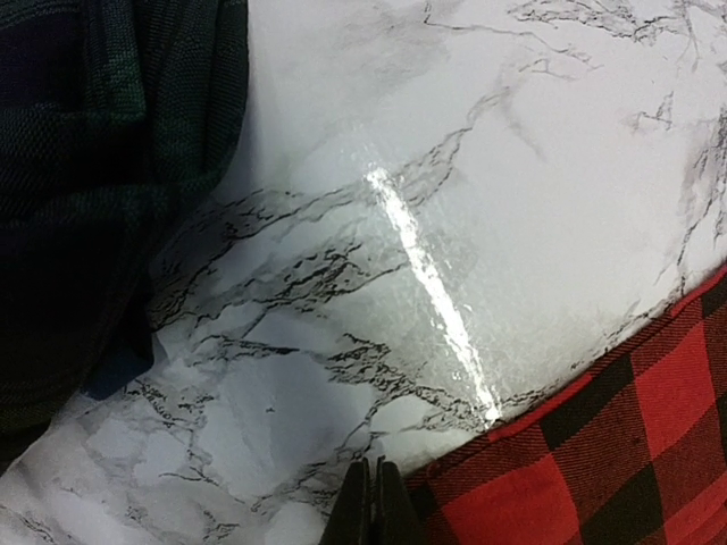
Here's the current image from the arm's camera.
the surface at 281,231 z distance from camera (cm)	10
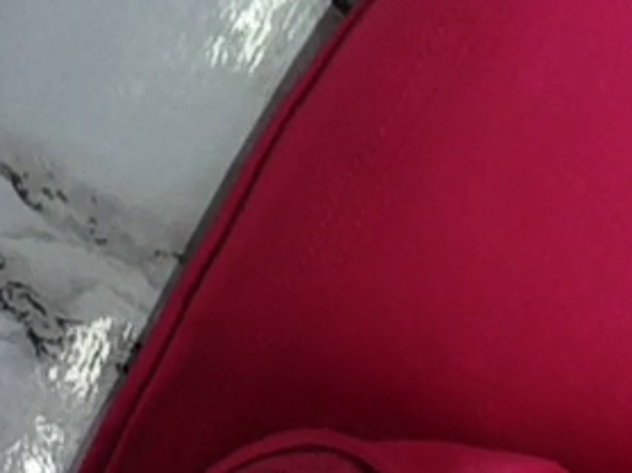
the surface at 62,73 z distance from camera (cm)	11
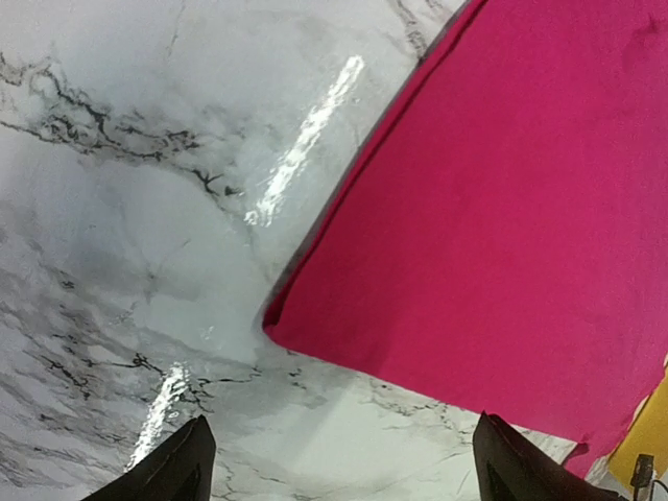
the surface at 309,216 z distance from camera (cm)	11
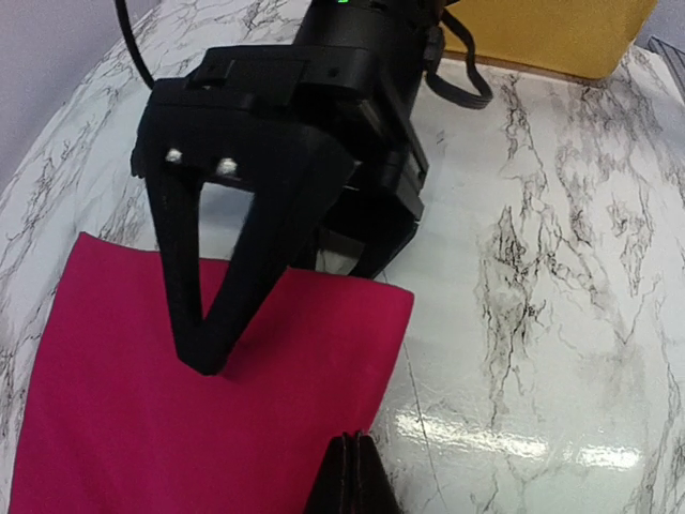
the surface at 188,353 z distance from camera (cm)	11
